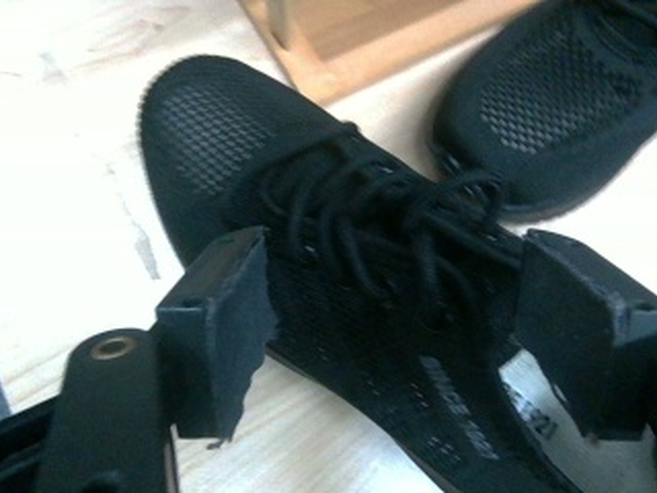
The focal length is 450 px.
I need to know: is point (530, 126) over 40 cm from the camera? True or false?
false
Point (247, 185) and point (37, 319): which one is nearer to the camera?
The nearer one is point (247, 185).
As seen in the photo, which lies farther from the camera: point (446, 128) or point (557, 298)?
Point (446, 128) is the more distant one.
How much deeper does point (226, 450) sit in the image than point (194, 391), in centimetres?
My estimate is 12.5 cm.
